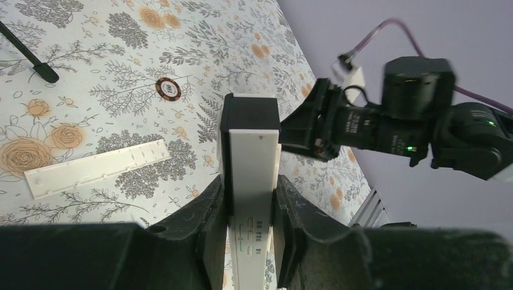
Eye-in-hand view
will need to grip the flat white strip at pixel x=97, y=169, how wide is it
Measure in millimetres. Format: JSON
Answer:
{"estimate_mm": 28}
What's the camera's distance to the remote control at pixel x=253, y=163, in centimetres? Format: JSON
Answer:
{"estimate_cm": 10}
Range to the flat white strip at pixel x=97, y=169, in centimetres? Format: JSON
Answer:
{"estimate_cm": 29}
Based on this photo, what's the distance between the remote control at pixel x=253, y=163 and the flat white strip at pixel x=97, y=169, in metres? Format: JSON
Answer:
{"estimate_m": 0.26}
